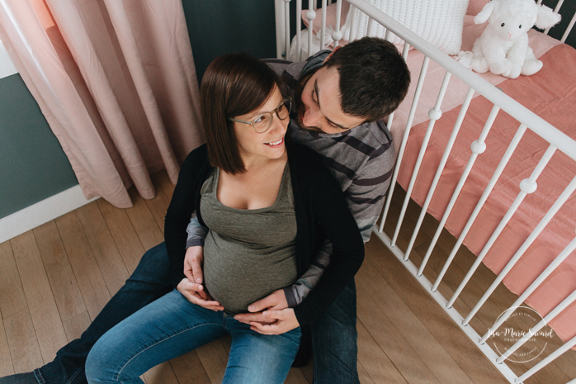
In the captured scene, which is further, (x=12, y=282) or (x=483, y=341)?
(x=12, y=282)

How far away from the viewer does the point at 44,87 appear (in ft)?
4.41

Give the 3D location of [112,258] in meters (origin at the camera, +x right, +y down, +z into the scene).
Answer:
(-0.74, 0.28, 1.68)

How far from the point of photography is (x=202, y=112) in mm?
985

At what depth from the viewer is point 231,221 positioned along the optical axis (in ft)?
3.54

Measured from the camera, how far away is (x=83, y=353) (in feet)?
4.02

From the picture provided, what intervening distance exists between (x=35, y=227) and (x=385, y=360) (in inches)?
62.6

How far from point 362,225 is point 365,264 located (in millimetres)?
478

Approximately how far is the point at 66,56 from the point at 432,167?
4.27ft

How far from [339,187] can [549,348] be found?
981mm

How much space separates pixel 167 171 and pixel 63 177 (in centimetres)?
45

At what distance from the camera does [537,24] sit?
1.34 m

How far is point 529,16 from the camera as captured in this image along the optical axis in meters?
1.26

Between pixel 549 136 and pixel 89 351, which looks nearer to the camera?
pixel 549 136

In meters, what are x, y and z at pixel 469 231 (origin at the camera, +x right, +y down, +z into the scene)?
(0.53, 0.12, 1.16)

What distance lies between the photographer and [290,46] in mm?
1597

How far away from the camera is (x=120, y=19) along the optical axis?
1.31 metres

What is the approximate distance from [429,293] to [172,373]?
969 millimetres

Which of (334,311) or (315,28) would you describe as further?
(315,28)

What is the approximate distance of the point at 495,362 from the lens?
1.27 meters

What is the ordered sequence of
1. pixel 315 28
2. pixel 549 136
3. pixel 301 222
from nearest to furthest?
pixel 549 136, pixel 301 222, pixel 315 28

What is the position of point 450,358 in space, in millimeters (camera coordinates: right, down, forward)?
(567, 580, 1378)

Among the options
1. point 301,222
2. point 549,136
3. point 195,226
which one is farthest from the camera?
point 195,226
